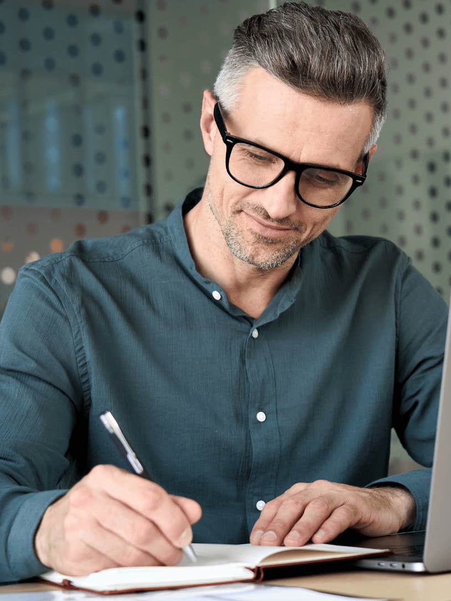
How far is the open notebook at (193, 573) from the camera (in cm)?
91.9
